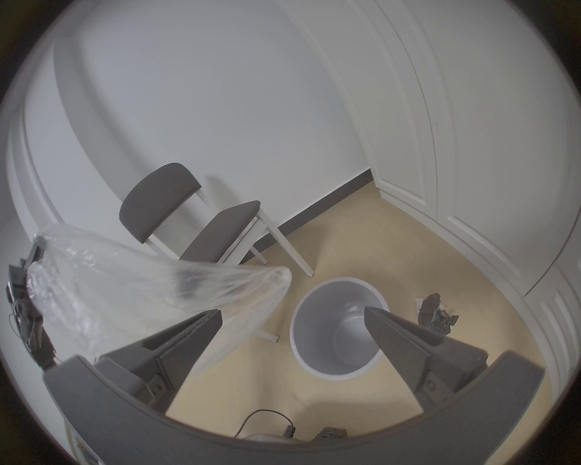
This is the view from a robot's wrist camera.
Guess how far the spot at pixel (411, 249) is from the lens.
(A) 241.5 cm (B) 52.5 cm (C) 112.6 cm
B

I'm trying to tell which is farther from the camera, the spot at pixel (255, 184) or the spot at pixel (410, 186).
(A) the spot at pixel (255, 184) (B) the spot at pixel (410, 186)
A

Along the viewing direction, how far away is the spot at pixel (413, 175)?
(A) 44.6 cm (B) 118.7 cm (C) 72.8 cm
A

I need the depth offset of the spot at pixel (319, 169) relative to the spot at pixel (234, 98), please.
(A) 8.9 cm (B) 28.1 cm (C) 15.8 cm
B

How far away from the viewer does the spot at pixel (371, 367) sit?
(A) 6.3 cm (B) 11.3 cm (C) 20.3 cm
C

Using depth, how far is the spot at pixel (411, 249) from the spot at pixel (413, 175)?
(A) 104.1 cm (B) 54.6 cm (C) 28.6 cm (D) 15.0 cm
C

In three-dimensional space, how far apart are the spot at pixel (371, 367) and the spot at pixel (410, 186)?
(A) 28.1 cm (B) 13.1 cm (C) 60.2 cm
C

